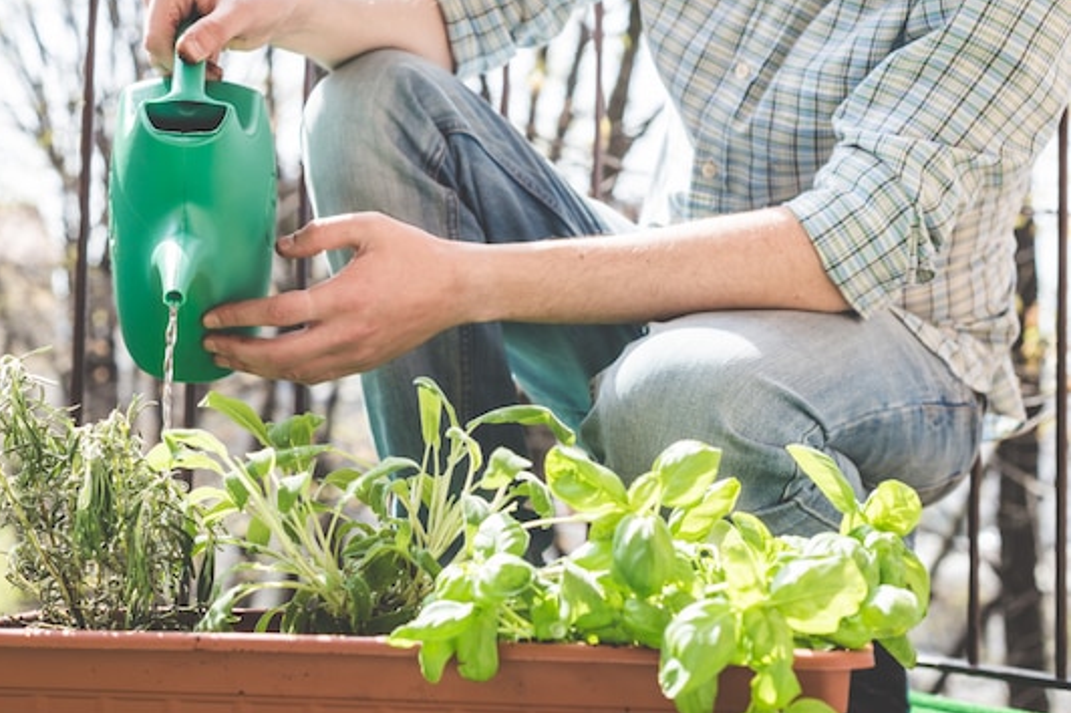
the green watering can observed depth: 1.3 m.
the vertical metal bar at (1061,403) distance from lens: 1.9 m.
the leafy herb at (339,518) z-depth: 1.2 m.
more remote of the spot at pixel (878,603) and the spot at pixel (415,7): The spot at pixel (415,7).
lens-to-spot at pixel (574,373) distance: 1.7 m.
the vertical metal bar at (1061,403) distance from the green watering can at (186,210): 1.0 m.
